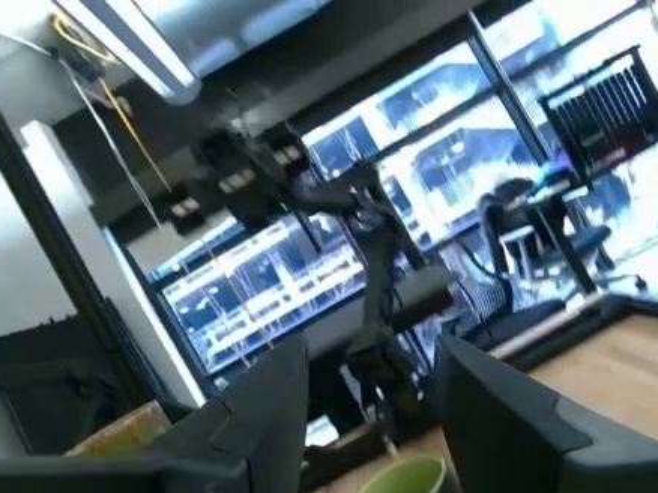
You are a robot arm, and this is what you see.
To face the green-lined dark mug seen at (403, 489) head-on, the hand should translate 5.3 centimetres right and 27.7 centimetres down.
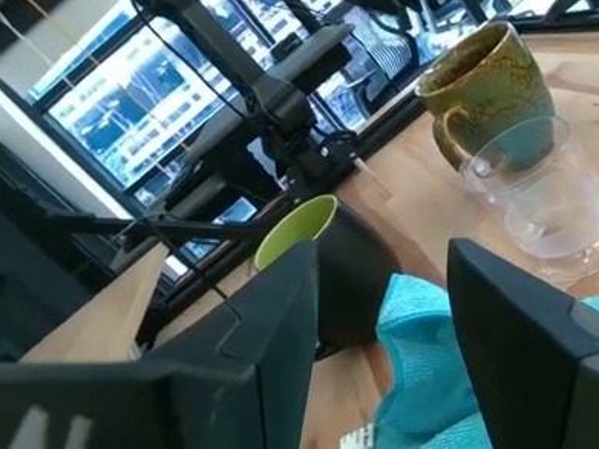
To face the blue cloth seen at (429, 419) head-on, the hand should translate 3.7 centimetres right and 16.7 centimetres down.
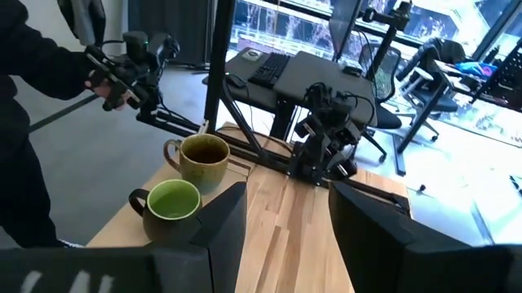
To face the cup seen at (173, 199) head-on, the hand should translate 18.6 centimetres left and 21.0 centimetres down.
